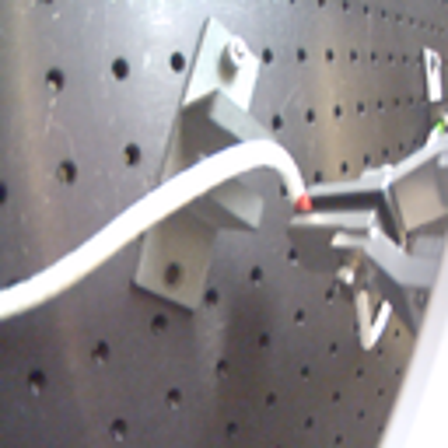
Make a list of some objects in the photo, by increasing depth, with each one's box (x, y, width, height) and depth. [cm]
- gray mounting bracket: [133, 18, 140, 290], 13.9 cm
- metal screw: [224, 38, 24, 32], 15.0 cm

